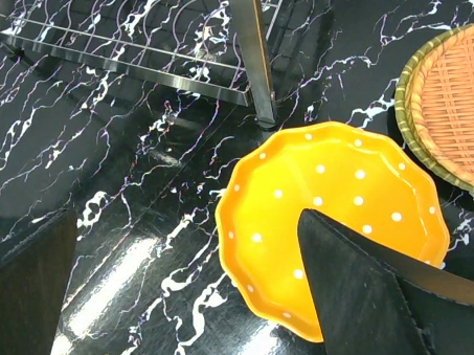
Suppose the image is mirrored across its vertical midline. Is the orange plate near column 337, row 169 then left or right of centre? left
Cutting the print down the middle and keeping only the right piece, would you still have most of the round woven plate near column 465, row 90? yes
